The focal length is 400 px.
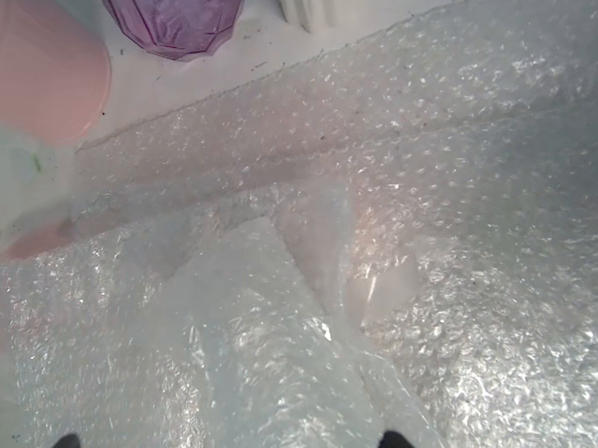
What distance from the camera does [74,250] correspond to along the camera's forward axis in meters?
0.27

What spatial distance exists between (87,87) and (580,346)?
1.065 ft

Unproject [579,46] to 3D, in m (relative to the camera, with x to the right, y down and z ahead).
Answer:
(0.147, -0.090, 0.239)

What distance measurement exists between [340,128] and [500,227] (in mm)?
101

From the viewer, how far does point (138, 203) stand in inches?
10.55

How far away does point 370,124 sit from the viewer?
25.0 cm

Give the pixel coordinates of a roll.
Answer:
(226,336)

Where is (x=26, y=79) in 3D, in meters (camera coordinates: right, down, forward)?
(-0.163, -0.081, 0.210)

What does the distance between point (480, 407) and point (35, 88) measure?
1.013ft

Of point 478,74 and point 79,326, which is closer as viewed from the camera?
point 478,74

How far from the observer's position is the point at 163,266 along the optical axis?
263 millimetres

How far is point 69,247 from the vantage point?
0.27 metres

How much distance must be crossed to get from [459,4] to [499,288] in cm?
15.4

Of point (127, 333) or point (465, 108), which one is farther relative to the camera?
point (127, 333)

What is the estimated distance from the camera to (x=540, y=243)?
237 millimetres

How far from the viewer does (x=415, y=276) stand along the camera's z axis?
24.3 cm

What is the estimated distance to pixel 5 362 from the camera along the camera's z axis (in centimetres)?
27.9

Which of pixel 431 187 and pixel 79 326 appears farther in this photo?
pixel 79 326
